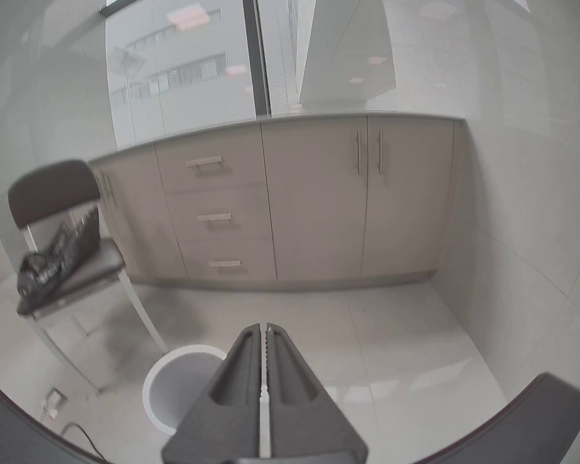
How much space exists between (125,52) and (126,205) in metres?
1.187

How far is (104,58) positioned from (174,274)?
1711 millimetres

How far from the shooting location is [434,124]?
615mm

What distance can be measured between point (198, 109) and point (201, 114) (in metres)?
0.038

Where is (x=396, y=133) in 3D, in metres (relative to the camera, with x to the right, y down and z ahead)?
(0.383, -0.335, 0.639)

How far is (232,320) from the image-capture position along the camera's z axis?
0.851 meters

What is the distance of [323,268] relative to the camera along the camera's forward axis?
0.887 metres

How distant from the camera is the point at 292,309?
2.984ft

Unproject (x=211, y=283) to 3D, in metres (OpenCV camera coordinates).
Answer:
(-0.417, 0.282, 1.029)

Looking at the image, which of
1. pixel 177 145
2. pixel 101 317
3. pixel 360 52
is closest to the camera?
pixel 177 145

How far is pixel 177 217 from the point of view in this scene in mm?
798

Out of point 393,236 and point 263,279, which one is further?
point 263,279

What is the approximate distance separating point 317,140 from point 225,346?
844 mm

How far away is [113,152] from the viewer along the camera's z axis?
2.170ft

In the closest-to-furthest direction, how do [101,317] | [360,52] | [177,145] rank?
[177,145]
[101,317]
[360,52]

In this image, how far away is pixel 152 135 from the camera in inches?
43.35

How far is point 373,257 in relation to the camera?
858 millimetres

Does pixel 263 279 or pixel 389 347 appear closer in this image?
pixel 389 347

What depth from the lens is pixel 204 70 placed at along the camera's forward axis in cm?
91.5

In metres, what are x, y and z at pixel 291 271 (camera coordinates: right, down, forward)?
(0.009, 0.173, 0.900)

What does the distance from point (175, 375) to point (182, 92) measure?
4.634 ft

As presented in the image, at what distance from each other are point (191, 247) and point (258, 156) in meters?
0.518

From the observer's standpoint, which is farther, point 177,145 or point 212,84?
point 212,84
